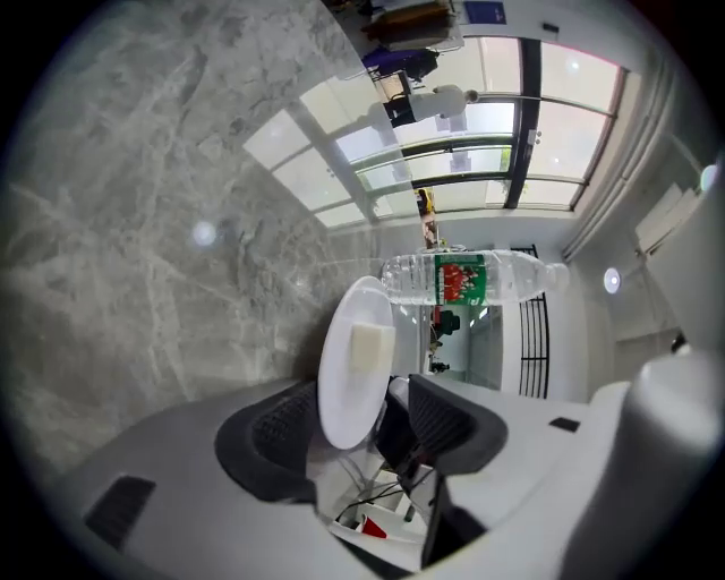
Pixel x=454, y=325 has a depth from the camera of 9 feet.
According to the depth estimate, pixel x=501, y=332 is 10 feet from the camera.
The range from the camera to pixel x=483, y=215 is 10 feet.
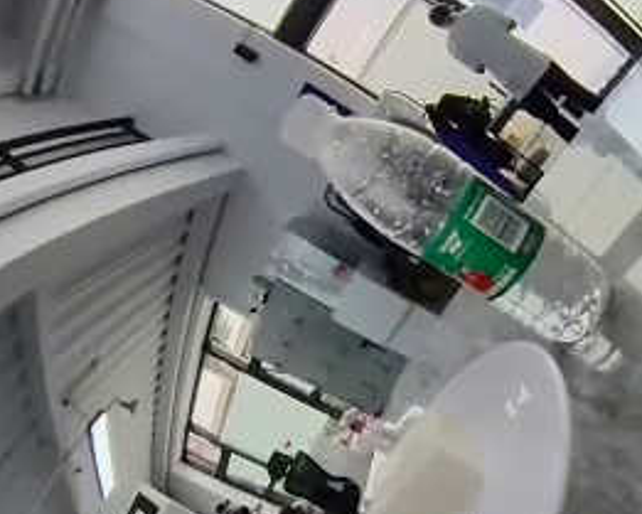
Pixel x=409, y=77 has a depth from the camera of 10 feet.
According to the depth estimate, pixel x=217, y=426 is 16 feet from the camera.
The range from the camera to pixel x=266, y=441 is 15 feet.
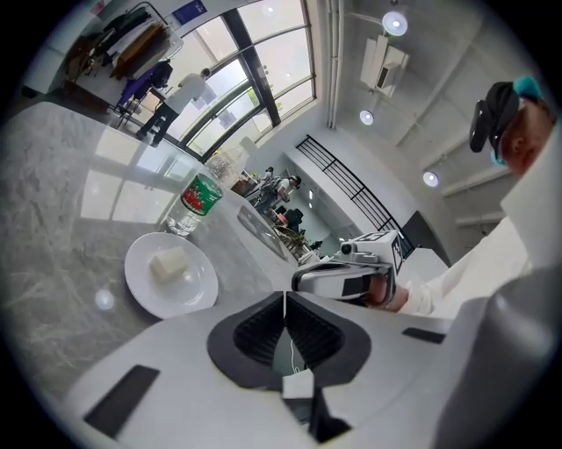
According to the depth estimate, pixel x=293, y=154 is 14 feet from the camera.
